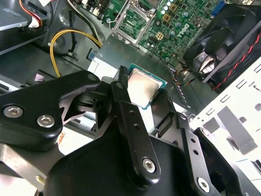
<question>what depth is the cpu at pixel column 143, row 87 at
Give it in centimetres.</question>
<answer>14.8 cm.</answer>
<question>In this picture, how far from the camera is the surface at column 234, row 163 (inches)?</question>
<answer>3.7 in.</answer>
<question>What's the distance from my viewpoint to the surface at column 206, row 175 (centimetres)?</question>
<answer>7.3 cm.</answer>
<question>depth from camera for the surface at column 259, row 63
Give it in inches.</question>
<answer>6.2 in.</answer>
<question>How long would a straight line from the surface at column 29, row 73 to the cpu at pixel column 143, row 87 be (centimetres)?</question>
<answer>21.2 cm.</answer>
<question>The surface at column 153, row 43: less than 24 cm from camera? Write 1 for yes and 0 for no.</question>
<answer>0</answer>
